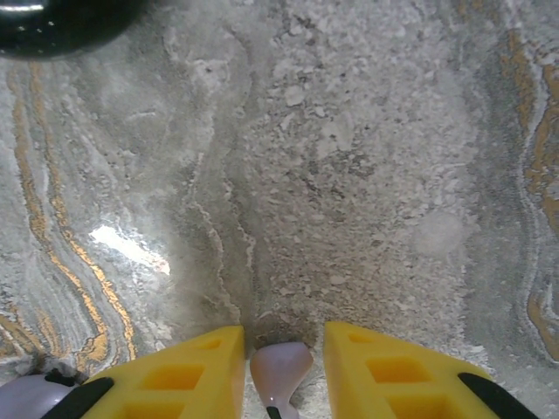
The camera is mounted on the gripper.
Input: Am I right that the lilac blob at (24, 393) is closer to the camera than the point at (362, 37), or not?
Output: No.
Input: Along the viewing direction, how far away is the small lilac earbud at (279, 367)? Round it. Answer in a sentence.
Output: From the viewpoint of this photo, the small lilac earbud at (279, 367) is 9 centimetres away.
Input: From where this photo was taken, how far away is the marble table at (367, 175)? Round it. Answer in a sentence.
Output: Looking through the camera, the marble table at (367, 175) is about 8 centimetres away.
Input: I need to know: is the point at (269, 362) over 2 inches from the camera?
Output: Yes.
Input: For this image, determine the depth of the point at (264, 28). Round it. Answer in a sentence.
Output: Seen from the camera, the point at (264, 28) lies at a depth of 7 centimetres.
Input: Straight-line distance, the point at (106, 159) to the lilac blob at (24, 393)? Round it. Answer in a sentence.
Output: The direct distance between the point at (106, 159) and the lilac blob at (24, 393) works out to 7 centimetres.
